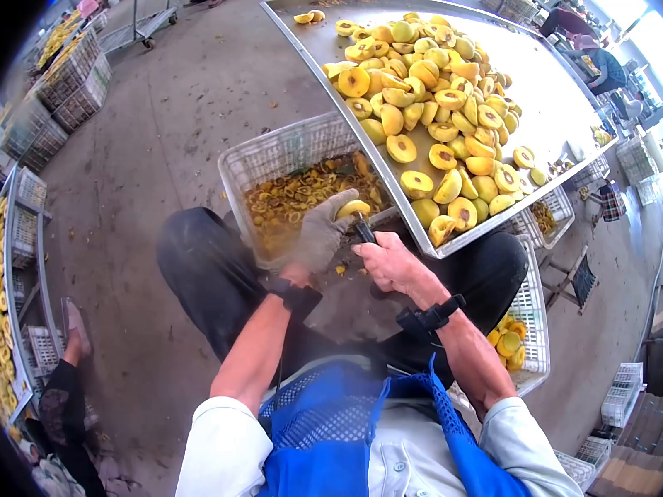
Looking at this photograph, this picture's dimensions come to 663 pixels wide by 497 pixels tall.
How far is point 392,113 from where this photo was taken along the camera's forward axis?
1.527 ft

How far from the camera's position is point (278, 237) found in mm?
793

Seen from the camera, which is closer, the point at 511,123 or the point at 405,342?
the point at 405,342

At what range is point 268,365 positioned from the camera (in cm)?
34.0

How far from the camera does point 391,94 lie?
459mm

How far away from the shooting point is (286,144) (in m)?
0.719

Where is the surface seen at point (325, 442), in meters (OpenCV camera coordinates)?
(-0.010, 0.190, 0.196)

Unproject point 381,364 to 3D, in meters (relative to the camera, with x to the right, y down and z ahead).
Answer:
(0.084, 0.200, 0.401)

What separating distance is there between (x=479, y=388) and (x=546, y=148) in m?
0.863

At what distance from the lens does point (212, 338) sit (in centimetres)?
35.1

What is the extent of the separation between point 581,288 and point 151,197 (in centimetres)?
187.3

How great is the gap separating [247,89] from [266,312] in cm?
112.2

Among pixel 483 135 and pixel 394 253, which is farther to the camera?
pixel 483 135

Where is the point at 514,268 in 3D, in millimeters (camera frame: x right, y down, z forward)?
(341, 36, 386)

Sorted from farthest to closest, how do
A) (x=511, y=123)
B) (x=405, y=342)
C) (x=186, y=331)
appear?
1. (x=186, y=331)
2. (x=511, y=123)
3. (x=405, y=342)

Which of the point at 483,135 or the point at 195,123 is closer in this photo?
the point at 483,135

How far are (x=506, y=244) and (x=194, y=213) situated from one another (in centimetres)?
54.9

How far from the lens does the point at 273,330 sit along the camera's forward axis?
0.353 meters

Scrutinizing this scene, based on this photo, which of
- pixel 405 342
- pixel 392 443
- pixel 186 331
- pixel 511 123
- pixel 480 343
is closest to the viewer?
pixel 392 443

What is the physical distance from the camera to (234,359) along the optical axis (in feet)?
1.020

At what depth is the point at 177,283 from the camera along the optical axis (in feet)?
1.105

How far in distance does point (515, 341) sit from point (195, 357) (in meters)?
1.104

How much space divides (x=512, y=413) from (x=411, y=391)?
0.162 m
